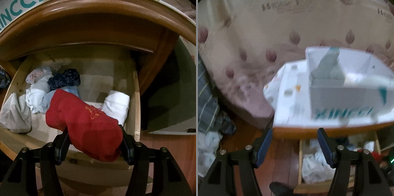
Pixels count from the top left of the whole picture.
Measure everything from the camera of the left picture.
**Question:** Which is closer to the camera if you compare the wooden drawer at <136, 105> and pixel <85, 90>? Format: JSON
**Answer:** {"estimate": "wooden drawer at <136, 105>"}

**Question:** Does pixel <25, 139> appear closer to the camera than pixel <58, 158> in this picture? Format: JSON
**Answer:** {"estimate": false}

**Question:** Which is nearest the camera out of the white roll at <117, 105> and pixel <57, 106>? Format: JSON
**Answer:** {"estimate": "pixel <57, 106>"}

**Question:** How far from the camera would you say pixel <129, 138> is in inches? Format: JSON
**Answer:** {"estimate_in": 3.3}

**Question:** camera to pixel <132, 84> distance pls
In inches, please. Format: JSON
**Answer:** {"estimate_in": 7.2}

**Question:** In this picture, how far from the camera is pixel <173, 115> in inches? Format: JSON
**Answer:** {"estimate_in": 7.4}

